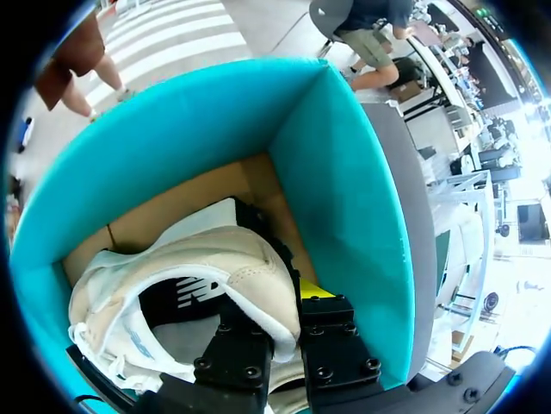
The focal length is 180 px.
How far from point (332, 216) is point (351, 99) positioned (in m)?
0.082

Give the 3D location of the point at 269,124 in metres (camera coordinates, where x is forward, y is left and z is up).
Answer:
(0.124, 0.014, 0.065)

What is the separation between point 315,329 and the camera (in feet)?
0.223

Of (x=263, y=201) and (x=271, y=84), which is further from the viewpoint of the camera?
(x=263, y=201)

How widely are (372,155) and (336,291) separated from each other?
15.2 cm

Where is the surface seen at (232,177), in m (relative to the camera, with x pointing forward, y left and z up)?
(0.181, 0.057, 0.036)

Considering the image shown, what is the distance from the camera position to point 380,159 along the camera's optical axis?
0.245 ft

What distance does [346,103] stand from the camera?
0.239 ft

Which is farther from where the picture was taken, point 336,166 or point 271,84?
point 336,166

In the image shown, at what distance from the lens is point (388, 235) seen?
0.283 ft

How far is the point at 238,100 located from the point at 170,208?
0.136 meters

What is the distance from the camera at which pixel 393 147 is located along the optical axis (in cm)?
28.0

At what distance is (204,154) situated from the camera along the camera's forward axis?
0.127 meters

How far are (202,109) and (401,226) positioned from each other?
4.48 inches

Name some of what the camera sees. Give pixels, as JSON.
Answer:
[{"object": "shoe", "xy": [173, 277]}]

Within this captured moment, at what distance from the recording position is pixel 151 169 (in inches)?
3.87

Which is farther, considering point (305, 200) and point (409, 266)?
point (305, 200)

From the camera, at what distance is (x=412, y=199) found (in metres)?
0.293
